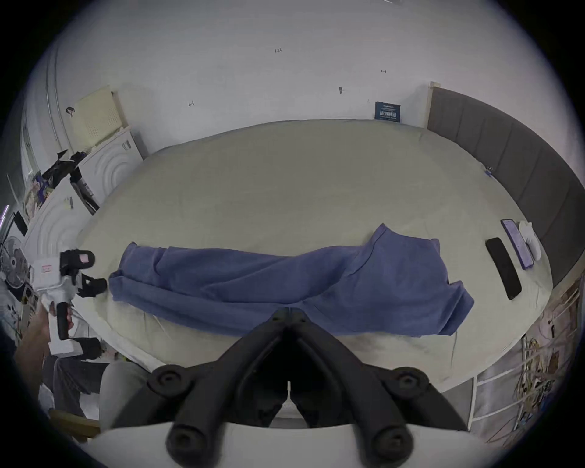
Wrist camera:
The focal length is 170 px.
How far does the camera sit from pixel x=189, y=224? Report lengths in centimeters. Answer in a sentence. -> Its depth is about 34.5 centimeters.
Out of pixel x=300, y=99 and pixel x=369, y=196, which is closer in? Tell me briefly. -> pixel x=369, y=196
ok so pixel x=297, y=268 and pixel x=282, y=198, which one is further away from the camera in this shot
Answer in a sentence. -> Pixel x=282, y=198, it's more distant.
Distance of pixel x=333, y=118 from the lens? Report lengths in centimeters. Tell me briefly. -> Roughly 89.2 centimeters.
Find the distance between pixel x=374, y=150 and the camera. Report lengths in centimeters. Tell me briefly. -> 48.8 centimeters from the camera.
